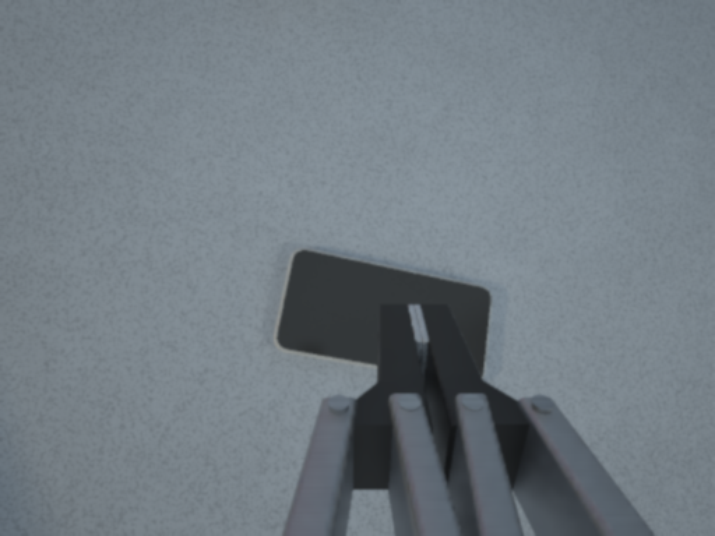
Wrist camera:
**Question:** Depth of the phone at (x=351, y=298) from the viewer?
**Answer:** 313 mm.

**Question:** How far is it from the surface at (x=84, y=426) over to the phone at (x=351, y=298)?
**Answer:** The distance is about 181 mm.

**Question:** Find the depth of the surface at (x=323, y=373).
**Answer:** Estimated at 308 mm.

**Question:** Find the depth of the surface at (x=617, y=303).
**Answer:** The surface at (x=617, y=303) sits about 361 mm away.

